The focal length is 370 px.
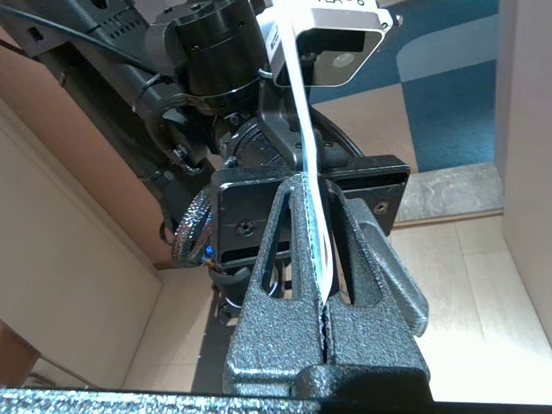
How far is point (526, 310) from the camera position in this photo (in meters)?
0.915

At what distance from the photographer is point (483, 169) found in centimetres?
124.8

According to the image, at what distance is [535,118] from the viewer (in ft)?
2.259

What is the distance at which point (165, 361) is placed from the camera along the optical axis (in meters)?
1.168

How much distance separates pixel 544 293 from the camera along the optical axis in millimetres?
818

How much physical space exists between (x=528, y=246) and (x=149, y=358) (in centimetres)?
113.2

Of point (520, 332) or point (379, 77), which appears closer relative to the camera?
point (520, 332)

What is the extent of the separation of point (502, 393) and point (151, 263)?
1.110 meters

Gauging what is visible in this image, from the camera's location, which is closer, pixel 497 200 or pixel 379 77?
pixel 497 200

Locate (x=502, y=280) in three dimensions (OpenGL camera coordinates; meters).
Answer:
(0.602, -0.197, -0.988)

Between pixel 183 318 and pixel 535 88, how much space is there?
1.150 meters

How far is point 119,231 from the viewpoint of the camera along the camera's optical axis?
1222 mm

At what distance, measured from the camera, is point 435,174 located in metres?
1.318

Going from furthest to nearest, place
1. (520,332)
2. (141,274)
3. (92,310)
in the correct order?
1. (141,274)
2. (92,310)
3. (520,332)

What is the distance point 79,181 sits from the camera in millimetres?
1104

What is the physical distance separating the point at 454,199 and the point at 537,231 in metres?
0.434

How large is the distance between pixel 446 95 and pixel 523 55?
0.975 metres

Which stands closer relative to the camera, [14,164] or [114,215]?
[14,164]

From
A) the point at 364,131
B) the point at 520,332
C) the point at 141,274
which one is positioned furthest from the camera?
the point at 364,131

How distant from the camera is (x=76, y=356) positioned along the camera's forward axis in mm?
1001

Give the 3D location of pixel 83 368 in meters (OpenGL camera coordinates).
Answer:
(-0.535, -0.447, -1.015)

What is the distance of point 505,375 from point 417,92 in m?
1.260

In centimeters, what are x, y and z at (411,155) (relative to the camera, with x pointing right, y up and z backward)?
(52.5, 19.9, -144.2)
